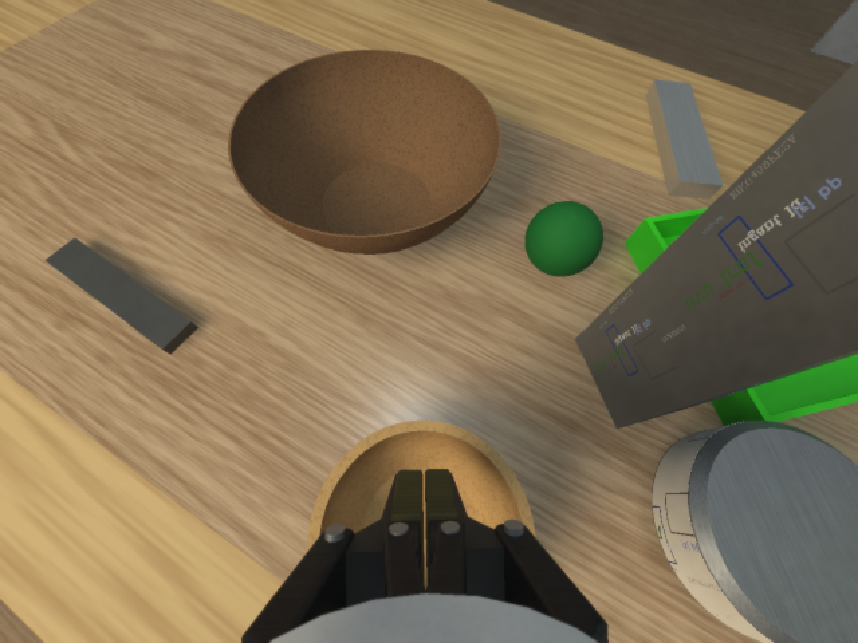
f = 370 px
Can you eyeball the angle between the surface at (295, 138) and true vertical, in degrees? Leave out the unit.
35

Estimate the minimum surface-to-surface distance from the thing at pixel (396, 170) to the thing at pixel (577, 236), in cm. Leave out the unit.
3

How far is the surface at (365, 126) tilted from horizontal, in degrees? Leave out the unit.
51

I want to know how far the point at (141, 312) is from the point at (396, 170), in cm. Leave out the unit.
18

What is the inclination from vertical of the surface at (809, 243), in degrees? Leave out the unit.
0

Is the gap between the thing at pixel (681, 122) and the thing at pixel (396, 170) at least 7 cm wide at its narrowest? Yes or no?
yes

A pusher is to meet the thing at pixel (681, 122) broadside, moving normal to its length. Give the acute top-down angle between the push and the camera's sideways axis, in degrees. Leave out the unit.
2

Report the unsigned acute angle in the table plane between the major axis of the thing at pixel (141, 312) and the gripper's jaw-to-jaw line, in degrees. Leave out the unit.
35

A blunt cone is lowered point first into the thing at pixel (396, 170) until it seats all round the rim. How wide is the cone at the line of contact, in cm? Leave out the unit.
14

